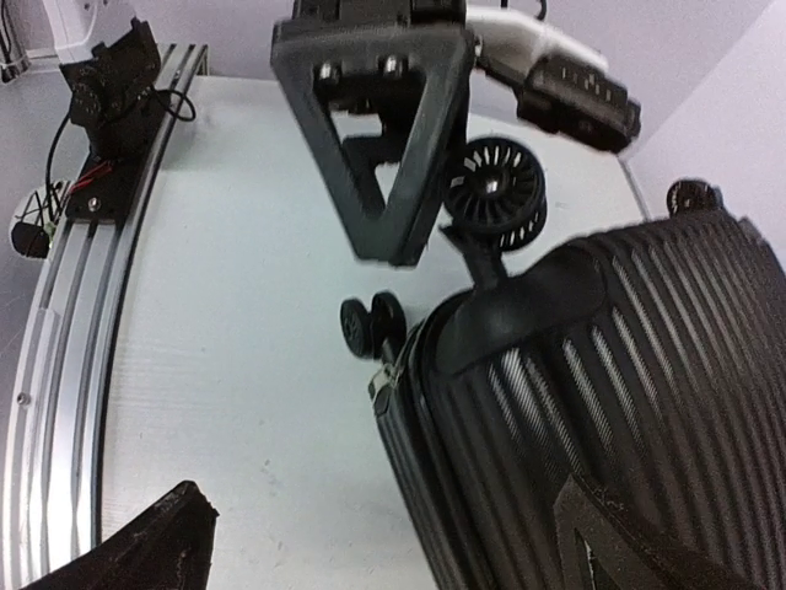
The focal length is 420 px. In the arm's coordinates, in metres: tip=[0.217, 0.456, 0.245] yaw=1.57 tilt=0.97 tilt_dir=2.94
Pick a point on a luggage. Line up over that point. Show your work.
Luggage: at (620, 365)
Where the gripper would land: (301, 503)
Offset right in the picture ≈ 0.121 m
Offset up in the picture ≈ 0.052 m
Picture right, in the arm's axes = (cos(yaw), sin(yaw)) = (cos(1.57), sin(1.57)) = (0.001, 1.000)
Picture up, in the arm's axes = (-sin(yaw), cos(yaw)) = (-1.000, 0.001)
Move = offset right × picture right + offset up × picture up = 0.121 × (0.001, 1.000) + 0.052 × (-1.000, 0.001) = (-0.052, 0.121) m
New position = tip + move = (0.217, 0.456) + (-0.052, 0.121) = (0.165, 0.577) m
Distance to move = √((-0.052)² + 0.121²) = 0.132 m
Already lined up (within 0.02 m)? 0.132 ≥ 0.02, so no
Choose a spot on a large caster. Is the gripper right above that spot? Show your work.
Large caster: at (375, 334)
Where the gripper would land: (301, 503)
Offset right in the picture ≈ 0.049 m
Offset up in the picture ≈ 0.133 m
Picture right, in the arm's axes = (cos(yaw), sin(yaw)) = (cos(1.57), sin(1.57)) = (0.001, 1.000)
Picture up, in the arm's axes = (-sin(yaw), cos(yaw)) = (-1.000, 0.001)
Move = offset right × picture right + offset up × picture up = 0.049 × (0.001, 1.000) + 0.133 × (-1.000, 0.001) = (-0.133, 0.049) m
New position = tip + move = (0.217, 0.456) + (-0.133, 0.049) = (0.084, 0.505) m
Distance to move = √((-0.133)² + 0.049²) = 0.142 m
Lined up (within 0.02 m)? 0.142 ≥ 0.02, so no
